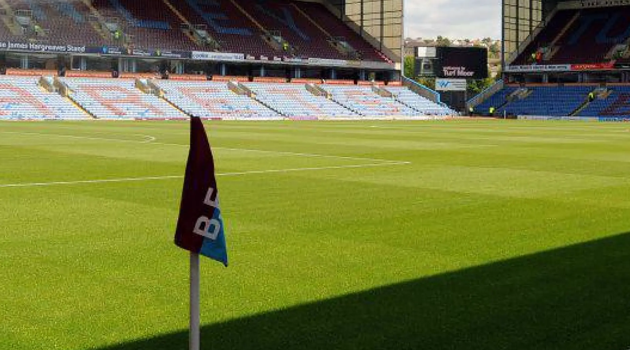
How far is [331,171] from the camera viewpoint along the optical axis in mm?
17879

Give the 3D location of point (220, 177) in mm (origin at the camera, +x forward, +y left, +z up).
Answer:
(16324, 1775, -43)

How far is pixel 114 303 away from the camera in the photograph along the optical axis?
6709 mm

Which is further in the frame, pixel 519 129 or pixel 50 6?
pixel 50 6

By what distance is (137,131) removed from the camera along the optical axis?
34.8 meters

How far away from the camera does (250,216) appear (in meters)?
11.5

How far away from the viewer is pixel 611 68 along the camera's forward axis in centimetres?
7705

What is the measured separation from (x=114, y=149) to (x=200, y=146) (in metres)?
20.9

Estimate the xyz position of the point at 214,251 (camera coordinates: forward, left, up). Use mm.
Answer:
(3123, 364, -278)

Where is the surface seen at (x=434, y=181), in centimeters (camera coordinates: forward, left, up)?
(1645, -219, -14)

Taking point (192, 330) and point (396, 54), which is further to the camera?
point (396, 54)

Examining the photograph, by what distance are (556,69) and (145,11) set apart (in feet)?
121

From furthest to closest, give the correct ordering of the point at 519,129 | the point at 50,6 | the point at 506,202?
1. the point at 50,6
2. the point at 519,129
3. the point at 506,202

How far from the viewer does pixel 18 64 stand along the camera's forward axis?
57819 millimetres

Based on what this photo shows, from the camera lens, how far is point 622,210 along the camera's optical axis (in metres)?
12.9

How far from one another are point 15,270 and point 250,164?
11921mm

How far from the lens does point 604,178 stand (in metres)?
17.8

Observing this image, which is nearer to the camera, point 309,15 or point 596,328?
point 596,328

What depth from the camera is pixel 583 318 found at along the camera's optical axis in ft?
22.2

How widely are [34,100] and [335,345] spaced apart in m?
47.5

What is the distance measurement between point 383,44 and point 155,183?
67.3 meters

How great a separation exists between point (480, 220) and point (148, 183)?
20.5 ft

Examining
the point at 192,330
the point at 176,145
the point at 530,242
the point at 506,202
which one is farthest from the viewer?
the point at 176,145
